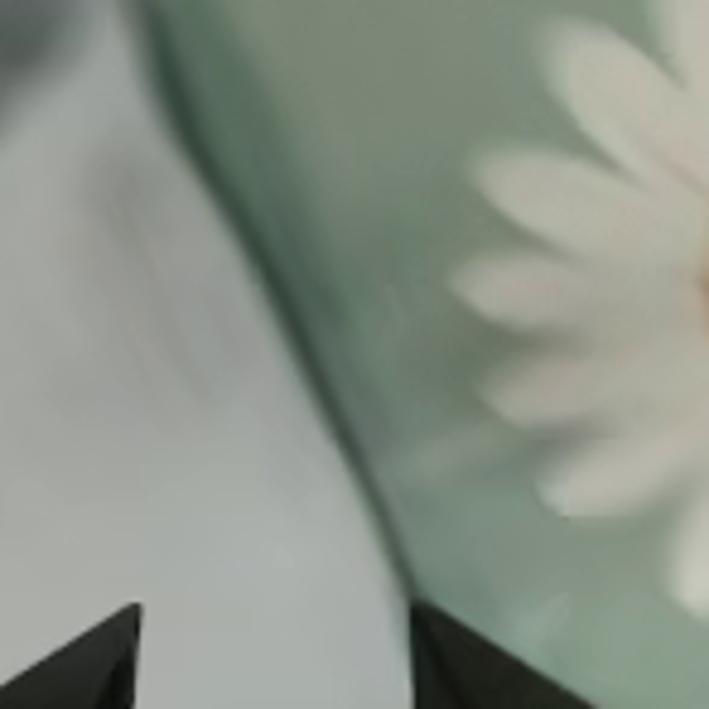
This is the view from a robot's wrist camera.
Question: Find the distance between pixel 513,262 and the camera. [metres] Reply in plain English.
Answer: Seen from the camera, pixel 513,262 lies at a depth of 0.19m.

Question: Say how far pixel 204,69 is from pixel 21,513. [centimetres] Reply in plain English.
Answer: Pixel 21,513 lies at a distance from pixel 204,69 of about 14cm.

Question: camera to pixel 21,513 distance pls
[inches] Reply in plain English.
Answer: Along the camera's viewing axis, pixel 21,513 is 12in out.

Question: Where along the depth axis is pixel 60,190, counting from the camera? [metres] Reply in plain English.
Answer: The estimated depth of pixel 60,190 from the camera is 0.25m.

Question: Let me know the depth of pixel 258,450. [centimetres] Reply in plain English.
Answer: Seen from the camera, pixel 258,450 lies at a depth of 24cm.

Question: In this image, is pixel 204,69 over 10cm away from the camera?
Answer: Yep.

